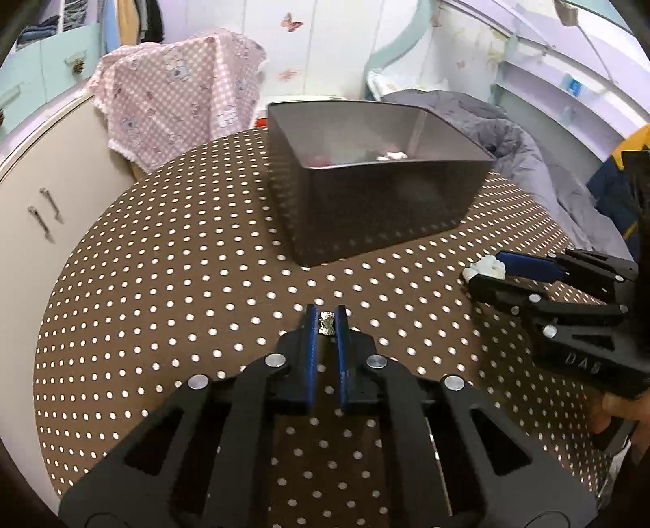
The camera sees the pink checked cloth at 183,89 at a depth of 58.8 cm.
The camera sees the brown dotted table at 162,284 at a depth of 12.5 cm.
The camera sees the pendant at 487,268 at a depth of 14.5 cm.
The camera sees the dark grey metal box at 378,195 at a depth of 11.8 cm.
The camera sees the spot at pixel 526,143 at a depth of 65.9 cm.
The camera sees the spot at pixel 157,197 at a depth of 17.1 cm.
